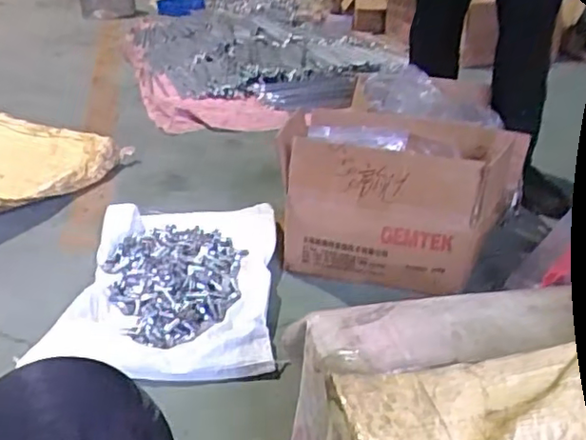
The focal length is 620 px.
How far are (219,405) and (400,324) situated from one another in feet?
1.324

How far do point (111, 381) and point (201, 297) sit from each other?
0.755 meters

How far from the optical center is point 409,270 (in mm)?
1150

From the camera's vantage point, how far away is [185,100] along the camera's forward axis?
224.8 cm

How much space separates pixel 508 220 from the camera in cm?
147.0

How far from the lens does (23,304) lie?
3.590ft

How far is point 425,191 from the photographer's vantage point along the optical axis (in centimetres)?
114.1

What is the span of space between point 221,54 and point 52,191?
1.490 m

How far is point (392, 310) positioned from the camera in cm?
60.1

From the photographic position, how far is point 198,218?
1426 millimetres

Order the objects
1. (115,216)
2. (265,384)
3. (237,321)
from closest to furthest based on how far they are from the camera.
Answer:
(265,384) < (237,321) < (115,216)

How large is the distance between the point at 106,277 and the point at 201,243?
0.200 meters

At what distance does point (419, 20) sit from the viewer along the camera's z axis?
1.598m

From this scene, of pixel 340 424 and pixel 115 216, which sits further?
pixel 115 216

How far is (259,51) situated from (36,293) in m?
1.952

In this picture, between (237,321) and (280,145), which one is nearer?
(237,321)

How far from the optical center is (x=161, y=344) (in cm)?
100.8

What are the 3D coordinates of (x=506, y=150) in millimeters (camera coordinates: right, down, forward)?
(388, -127, 1130)

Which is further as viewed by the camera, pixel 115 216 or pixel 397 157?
pixel 115 216

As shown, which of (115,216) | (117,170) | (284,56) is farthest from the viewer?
(284,56)

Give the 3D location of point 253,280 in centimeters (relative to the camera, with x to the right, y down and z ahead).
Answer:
(-7.7, 11.7, 120.7)

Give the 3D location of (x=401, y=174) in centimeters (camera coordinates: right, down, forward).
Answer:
(20.1, -8.3, 114.6)

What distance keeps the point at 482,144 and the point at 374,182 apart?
11.98 inches
